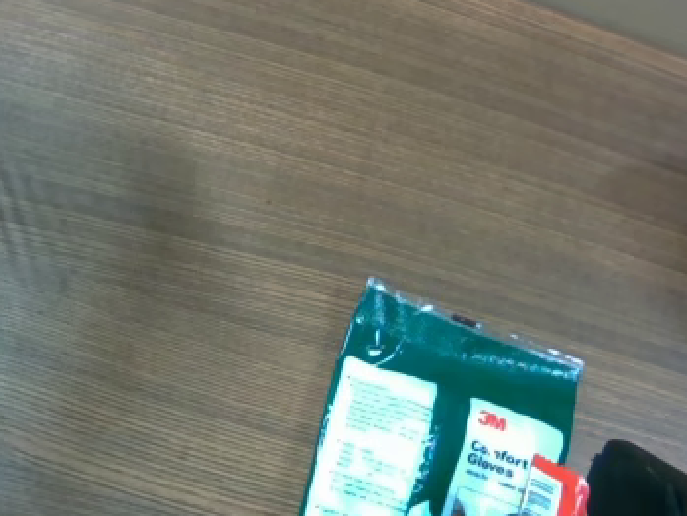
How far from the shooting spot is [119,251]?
13.39 inches

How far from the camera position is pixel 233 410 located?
33.3 cm

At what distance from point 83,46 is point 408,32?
8.31 inches

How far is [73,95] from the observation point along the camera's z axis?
35.9 centimetres

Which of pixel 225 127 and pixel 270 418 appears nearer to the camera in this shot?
pixel 270 418

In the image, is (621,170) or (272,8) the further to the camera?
(621,170)

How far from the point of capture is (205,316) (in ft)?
1.126

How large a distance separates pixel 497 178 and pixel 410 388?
152 mm

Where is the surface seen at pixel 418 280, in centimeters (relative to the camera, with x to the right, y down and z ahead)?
(4.2, 1.3, 38.4)

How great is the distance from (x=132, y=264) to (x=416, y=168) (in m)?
0.183

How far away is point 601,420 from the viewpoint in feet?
1.279

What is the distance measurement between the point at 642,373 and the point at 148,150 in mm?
321

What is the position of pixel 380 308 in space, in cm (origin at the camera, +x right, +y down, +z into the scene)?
(2.0, 2.8, 36.4)

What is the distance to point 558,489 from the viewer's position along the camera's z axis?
0.354 metres

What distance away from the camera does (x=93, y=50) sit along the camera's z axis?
1.216 ft

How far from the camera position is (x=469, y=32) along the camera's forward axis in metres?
0.449

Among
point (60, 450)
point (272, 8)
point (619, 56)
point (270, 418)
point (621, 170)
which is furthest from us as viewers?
point (619, 56)

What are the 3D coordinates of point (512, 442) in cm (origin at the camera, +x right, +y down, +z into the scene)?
(8.8, 9.8, 35.4)

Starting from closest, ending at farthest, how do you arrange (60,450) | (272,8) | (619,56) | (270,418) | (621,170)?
(60,450)
(270,418)
(272,8)
(621,170)
(619,56)

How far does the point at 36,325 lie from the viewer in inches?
12.48

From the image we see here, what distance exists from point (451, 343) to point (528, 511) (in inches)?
3.67

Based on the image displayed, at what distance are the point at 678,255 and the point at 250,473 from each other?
0.305m

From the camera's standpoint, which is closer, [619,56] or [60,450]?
[60,450]
